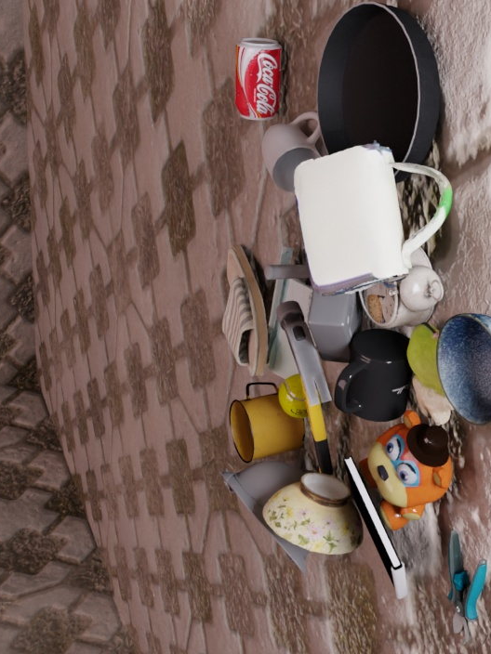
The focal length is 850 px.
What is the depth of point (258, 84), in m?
1.177
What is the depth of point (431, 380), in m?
0.949
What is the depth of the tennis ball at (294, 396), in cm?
126.7
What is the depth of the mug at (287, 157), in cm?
115.7
